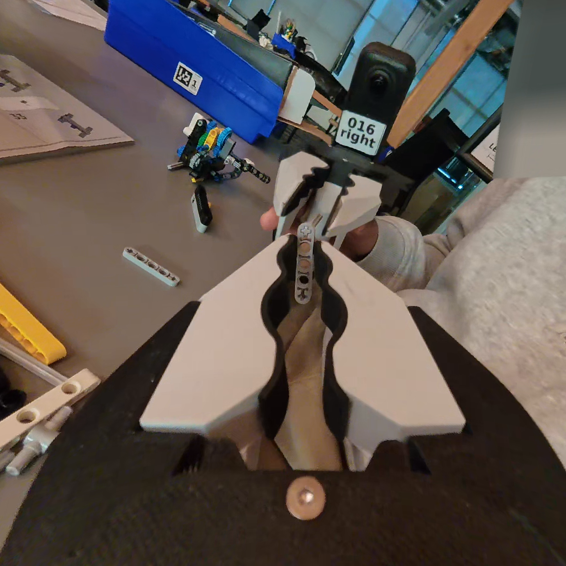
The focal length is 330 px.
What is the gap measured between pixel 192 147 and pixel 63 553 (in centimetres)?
34.8

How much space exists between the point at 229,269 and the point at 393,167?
5.716ft

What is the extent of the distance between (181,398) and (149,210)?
0.232m

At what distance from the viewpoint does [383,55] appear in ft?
0.764

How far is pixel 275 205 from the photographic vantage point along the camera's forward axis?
0.176 m

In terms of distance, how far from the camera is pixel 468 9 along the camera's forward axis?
388.7cm

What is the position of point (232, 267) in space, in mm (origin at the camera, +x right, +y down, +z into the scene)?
(-40, -14, 277)

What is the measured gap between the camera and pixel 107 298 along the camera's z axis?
192mm

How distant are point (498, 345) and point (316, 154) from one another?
18.8 centimetres

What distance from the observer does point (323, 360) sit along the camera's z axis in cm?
25.3

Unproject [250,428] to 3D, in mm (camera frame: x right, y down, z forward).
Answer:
(-6, 30, 70)

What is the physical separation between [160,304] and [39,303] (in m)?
0.057

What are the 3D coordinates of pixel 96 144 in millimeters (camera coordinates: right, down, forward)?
(-156, -118, 292)

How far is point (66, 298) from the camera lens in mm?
179

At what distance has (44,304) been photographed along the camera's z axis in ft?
0.559

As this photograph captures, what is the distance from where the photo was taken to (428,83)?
95.82 inches

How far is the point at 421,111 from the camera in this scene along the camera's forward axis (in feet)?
8.229

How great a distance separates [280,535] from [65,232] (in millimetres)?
217
